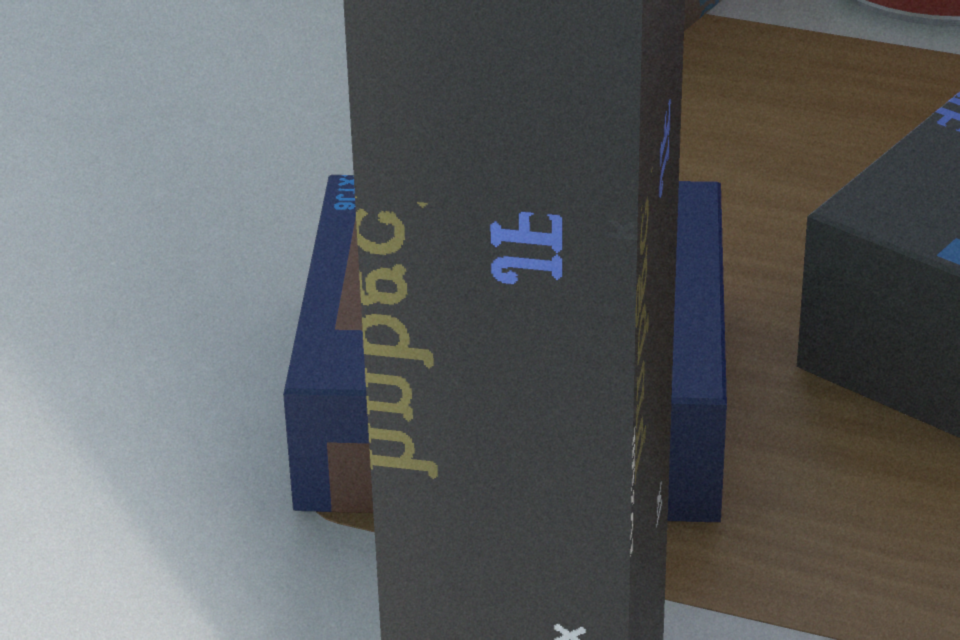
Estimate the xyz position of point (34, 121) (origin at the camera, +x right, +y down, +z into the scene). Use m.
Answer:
(-0.103, -0.046, 0.573)

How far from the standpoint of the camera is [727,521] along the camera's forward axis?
0.455 metres

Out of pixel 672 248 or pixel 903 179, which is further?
pixel 903 179

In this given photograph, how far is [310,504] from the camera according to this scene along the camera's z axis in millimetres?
457

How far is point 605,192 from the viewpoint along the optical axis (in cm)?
30.6

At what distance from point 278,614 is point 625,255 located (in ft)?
0.492

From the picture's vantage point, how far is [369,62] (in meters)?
0.302

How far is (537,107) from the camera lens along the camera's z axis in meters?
0.301

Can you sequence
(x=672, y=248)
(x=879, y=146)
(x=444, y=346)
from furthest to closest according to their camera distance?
(x=879, y=146), (x=672, y=248), (x=444, y=346)

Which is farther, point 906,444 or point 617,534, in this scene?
point 906,444

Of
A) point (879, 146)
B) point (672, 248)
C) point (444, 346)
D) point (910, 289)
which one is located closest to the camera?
point (444, 346)

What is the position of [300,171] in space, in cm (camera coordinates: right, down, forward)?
(-4.0, -3.3, 55.4)

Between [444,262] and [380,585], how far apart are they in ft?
0.192

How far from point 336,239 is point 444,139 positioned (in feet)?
0.575

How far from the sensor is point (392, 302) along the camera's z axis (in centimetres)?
32.3

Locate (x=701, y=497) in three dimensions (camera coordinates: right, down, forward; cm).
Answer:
(4.0, 3.2, 45.0)

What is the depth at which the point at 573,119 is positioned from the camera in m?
0.301

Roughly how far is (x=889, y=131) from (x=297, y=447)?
7.15 inches

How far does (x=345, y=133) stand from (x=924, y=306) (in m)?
0.160

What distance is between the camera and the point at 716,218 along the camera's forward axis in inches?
19.02

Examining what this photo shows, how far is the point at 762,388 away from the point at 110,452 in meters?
0.128

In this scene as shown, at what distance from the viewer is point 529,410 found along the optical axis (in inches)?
12.95
